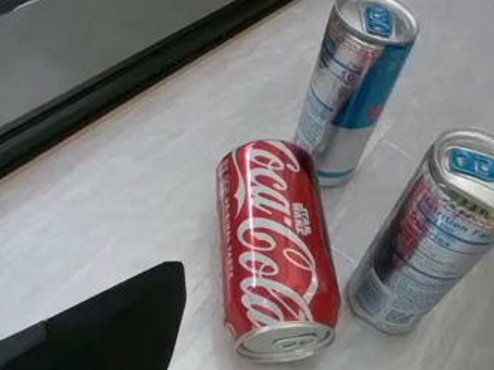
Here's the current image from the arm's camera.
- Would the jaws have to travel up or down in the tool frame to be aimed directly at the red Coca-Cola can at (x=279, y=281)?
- It's down.
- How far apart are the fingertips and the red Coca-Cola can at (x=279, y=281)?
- 13.5 cm from the fingertips.
